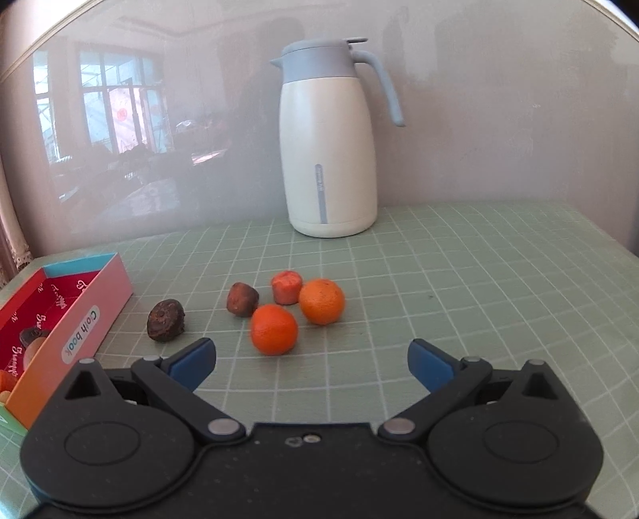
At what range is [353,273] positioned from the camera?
0.32 m

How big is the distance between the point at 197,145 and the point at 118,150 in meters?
0.18

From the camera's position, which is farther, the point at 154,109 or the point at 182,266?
the point at 154,109

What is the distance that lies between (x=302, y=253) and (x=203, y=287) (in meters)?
0.13

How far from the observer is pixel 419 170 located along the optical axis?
47.0 cm

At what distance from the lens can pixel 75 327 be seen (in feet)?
0.69

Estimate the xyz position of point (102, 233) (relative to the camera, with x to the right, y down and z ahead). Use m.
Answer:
(-0.467, -0.084, 0.536)

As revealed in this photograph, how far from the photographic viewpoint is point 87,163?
1.499ft

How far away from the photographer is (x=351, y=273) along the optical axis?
1.052 ft

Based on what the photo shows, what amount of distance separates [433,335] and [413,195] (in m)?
0.33

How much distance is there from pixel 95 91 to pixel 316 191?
1.652ft

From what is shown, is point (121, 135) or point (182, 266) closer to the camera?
point (182, 266)

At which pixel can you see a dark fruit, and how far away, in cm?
(166, 320), 24.3 cm

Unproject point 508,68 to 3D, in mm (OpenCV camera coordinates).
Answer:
(354, -368, 357)

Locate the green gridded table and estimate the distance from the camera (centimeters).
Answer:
(479,300), 25.5 centimeters

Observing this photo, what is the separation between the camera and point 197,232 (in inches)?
18.40

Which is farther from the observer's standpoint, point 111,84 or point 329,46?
point 111,84

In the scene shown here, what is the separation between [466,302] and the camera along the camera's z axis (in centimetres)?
25.5

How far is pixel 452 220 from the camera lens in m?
0.41
